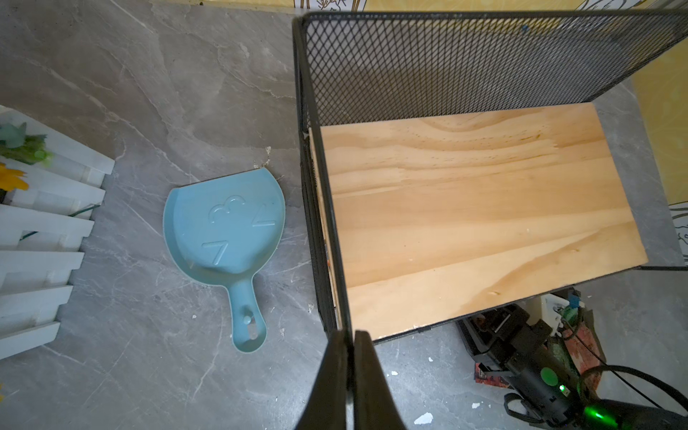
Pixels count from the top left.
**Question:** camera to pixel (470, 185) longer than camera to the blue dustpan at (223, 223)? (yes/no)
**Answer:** no

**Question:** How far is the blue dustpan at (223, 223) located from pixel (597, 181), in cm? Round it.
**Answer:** Straight line: 40 centimetres.

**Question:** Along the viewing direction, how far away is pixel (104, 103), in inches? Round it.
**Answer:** The depth is 12 inches.

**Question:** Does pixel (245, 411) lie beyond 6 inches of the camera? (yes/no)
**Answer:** yes

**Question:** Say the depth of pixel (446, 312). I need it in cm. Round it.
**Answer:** That's 17 centimetres.

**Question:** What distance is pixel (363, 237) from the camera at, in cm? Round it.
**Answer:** Estimated at 17 centimetres.

